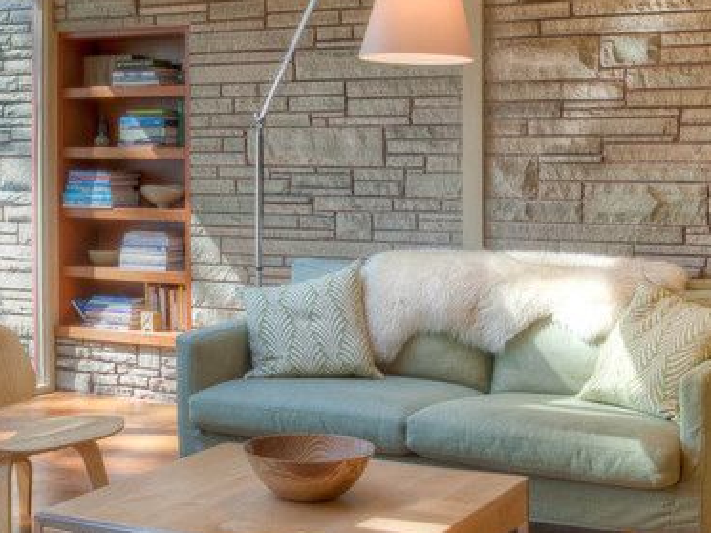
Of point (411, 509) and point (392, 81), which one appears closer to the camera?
point (411, 509)

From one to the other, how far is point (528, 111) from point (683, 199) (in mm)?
725

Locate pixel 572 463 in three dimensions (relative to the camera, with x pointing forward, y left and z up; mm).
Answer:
(4297, -621, -568)

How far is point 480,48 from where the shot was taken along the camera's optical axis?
20.0 feet

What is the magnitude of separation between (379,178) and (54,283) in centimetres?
184

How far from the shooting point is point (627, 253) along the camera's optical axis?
5.88 m

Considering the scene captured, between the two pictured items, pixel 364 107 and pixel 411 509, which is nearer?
pixel 411 509

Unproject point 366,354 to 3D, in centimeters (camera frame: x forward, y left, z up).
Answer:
(518, -3, -31)

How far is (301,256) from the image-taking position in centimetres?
662

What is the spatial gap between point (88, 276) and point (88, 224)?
30 cm

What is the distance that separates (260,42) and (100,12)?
910 millimetres

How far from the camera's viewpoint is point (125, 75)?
708cm

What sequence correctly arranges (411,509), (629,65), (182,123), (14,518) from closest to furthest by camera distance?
(411,509) → (14,518) → (629,65) → (182,123)

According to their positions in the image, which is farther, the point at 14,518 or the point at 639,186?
the point at 639,186

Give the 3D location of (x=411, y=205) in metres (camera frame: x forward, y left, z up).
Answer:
(6.34, -0.23, 0.26)

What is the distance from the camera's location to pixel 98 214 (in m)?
7.15

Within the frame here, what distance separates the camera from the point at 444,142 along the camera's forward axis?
626cm

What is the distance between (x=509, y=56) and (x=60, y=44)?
92.9 inches

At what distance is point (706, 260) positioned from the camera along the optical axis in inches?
226

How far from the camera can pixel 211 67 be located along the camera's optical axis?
22.3 ft

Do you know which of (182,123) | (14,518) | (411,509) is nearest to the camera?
(411,509)

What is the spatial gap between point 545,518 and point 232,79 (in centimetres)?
308

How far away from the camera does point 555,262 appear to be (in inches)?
205
